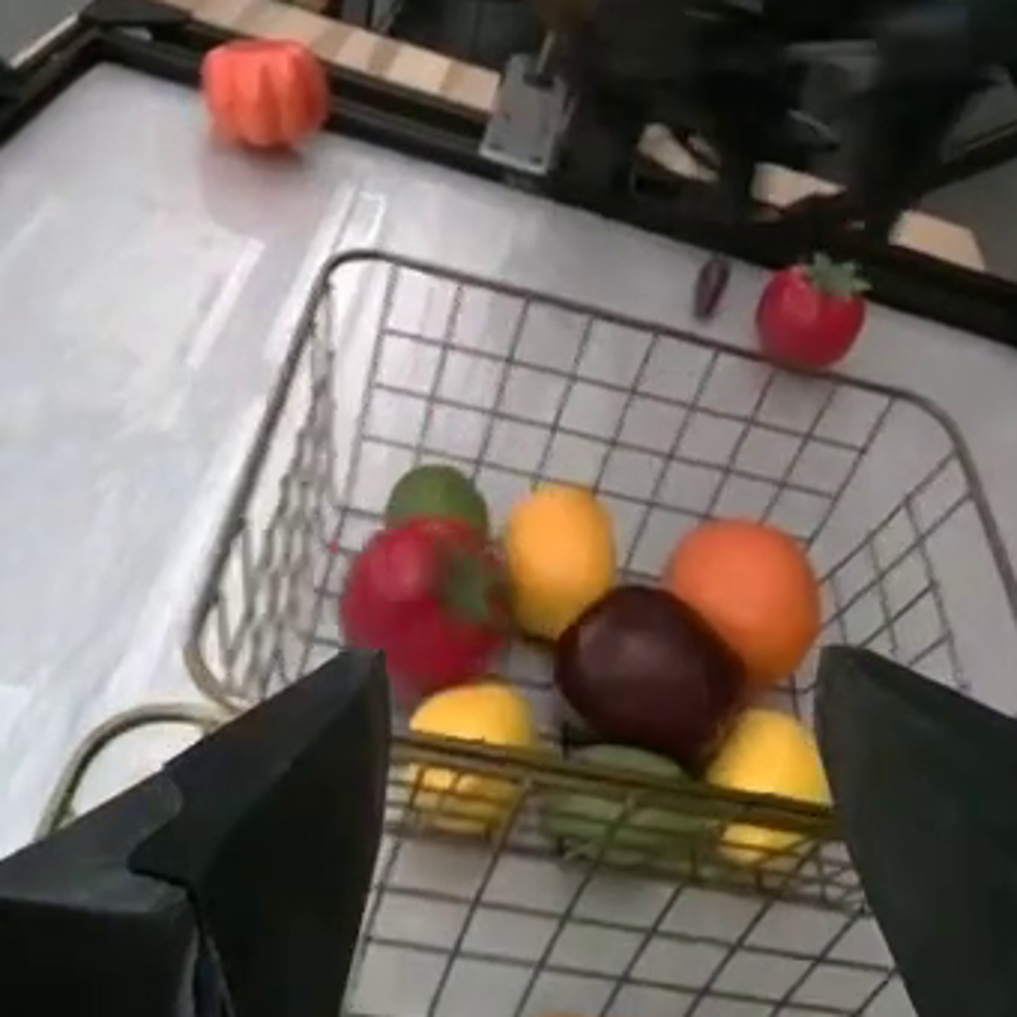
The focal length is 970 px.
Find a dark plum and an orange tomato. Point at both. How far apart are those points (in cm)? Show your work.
Dark plum: at (647, 668), depth ≈ 38.0 cm
Orange tomato: at (267, 91), depth ≈ 62.1 cm
Gap in the image plane ≈ 39.7 cm
Depth gap = 62.1 − 38.0 = 24.1 cm
Straight-line distance = √(gap in the image plane² + depth gap²) = √(39.7² + 24.1²) = 46.4 cm
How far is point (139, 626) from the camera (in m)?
0.40
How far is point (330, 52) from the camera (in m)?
0.78
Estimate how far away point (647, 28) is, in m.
0.35
